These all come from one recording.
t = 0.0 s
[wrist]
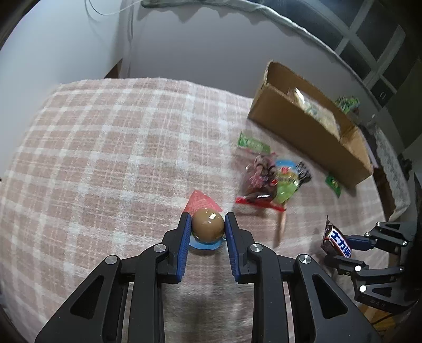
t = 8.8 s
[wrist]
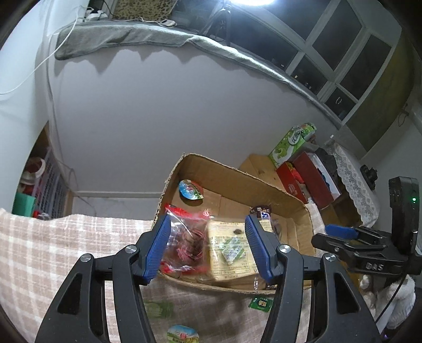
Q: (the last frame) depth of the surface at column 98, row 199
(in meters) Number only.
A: 0.803
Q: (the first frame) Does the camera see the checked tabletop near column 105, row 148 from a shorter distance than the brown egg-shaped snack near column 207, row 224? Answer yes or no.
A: No.
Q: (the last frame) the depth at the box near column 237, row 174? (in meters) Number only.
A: 0.255
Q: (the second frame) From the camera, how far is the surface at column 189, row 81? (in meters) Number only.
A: 0.454
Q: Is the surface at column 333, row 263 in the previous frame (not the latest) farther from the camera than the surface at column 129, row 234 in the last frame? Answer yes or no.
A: No.
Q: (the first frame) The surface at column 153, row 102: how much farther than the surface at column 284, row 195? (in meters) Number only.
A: 0.031
